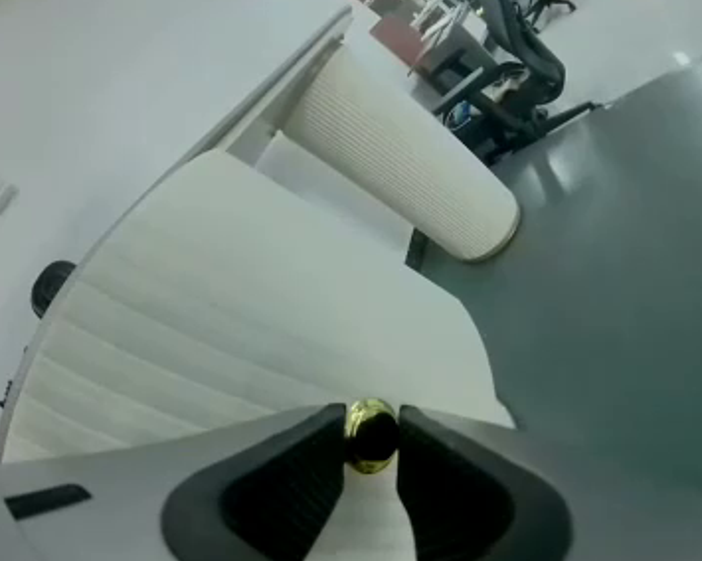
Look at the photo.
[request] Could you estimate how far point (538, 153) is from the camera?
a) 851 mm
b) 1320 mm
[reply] a) 851 mm
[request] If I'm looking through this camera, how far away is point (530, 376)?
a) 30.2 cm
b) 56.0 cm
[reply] b) 56.0 cm
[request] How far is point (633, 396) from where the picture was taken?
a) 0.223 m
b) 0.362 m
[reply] b) 0.362 m
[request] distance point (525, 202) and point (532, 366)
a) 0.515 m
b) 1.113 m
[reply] a) 0.515 m
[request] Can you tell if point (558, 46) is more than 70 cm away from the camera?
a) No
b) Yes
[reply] b) Yes
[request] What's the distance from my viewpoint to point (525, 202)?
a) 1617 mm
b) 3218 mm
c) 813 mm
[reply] c) 813 mm
